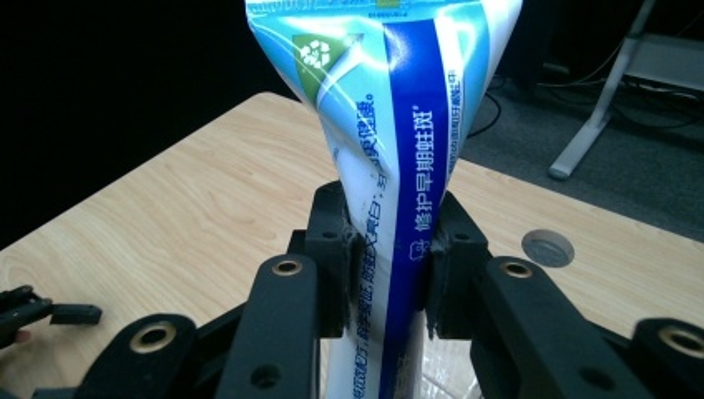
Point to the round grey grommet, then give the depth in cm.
column 548, row 246, 37.8 cm
